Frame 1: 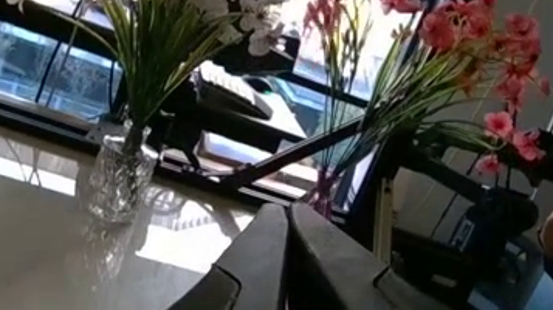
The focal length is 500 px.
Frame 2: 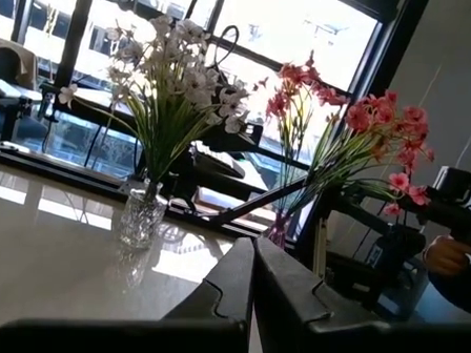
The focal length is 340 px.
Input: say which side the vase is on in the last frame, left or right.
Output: Left
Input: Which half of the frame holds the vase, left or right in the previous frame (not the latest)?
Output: Left
